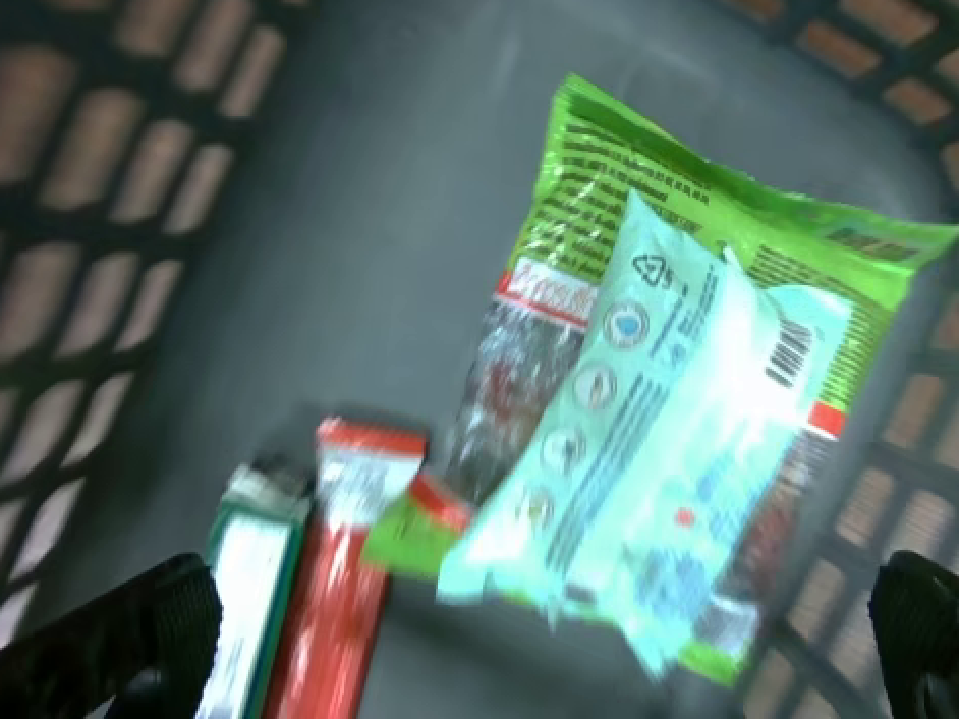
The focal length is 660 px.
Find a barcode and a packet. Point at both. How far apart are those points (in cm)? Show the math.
Barcode: pixel (795, 339), depth ~ 20.5 cm
Packet: pixel (603, 532), depth ~ 19.0 cm
Difference across the image ~ 8.3 cm
Depth difference = 20.5 - 19.0 = 1.5 cm
Straight-line distance = sqrt(difference across the image**2 + depth difference**2) = sqrt(8.3**2 + 1.5**2) = 8.4 cm
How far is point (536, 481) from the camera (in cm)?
18.5
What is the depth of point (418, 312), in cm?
22.3
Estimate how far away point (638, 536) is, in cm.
19.4
